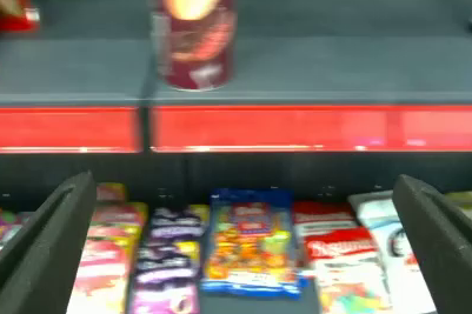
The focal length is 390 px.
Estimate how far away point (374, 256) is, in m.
0.667
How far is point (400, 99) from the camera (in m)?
0.330
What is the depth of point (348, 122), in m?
0.332
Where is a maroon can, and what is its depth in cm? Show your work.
Pixel: (191, 33)
Opposite edges: (155, 38), (233, 38)
Size in pixels = 233 − 155 = 78 px
True size ≈ 6.6 cm
Depth = focal length × true size / size in pixels = 390 × 6.6 / 78 = 33.0 cm
